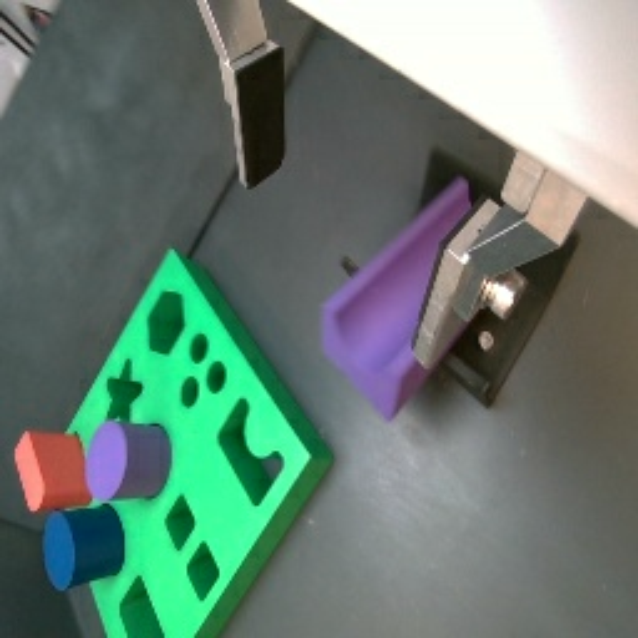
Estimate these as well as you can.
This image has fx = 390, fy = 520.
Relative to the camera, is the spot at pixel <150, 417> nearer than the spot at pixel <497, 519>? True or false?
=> false
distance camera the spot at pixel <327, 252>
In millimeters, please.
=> Looks like 386 mm.
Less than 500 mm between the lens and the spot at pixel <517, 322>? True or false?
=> true
